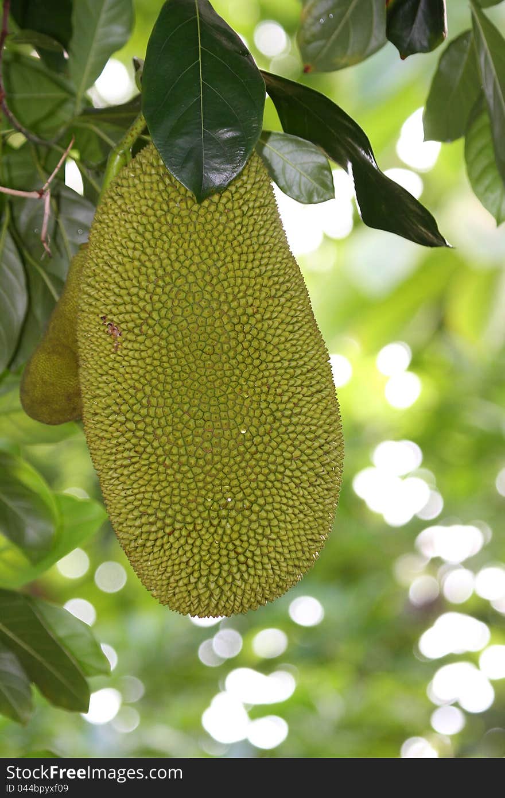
Q: If I'm looking through this camera, how far away is the dark green leaf near (353, 159) in cm? Round it.
A: 108 centimeters.
Q: Quick one: the fruit stem or the spot at pixel (366, 270), which is farther out from the camera?
A: The spot at pixel (366, 270).
Q: How far from the camera would you say the jackfruit near (206, 390) is in cm? Round it.
A: 98 centimeters.
Q: At what distance from the camera does the smaller jackfruit behind appear in cm? Round it.
A: 111 centimeters.
Q: distance from camera to the spot at pixel (147, 391) in cm? Round it.
A: 98 centimeters.
Q: Can you tell how far the spot at pixel (193, 429) is from the camera in cm? Round it.
A: 98 centimeters.
